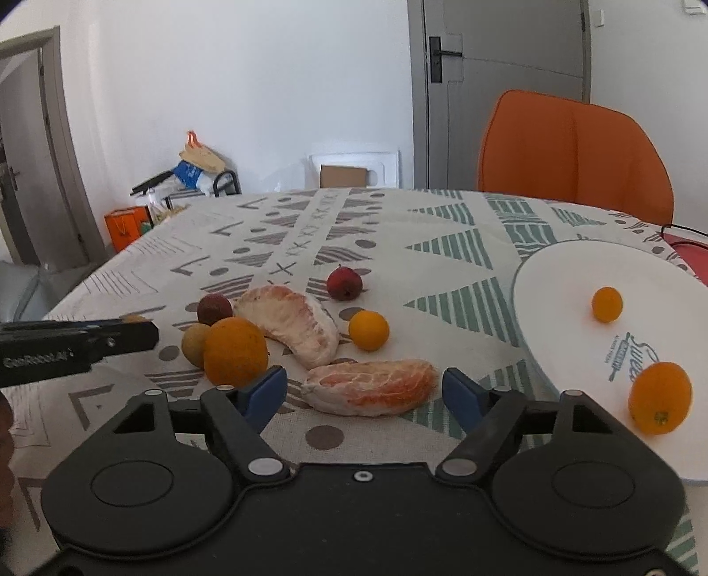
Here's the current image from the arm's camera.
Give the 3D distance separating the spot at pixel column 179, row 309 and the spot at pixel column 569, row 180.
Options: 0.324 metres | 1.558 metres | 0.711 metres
0.711 metres

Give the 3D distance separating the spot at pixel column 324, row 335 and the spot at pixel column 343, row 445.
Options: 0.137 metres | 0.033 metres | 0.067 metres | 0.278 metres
0.067 metres

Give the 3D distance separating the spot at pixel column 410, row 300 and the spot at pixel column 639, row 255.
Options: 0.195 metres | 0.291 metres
0.195 metres

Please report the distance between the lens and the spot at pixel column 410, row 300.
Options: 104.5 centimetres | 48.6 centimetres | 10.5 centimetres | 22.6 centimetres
22.6 centimetres

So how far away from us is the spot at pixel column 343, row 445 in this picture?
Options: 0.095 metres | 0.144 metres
0.144 metres

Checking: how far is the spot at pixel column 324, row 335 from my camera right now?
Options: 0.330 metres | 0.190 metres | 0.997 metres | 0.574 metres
0.190 metres

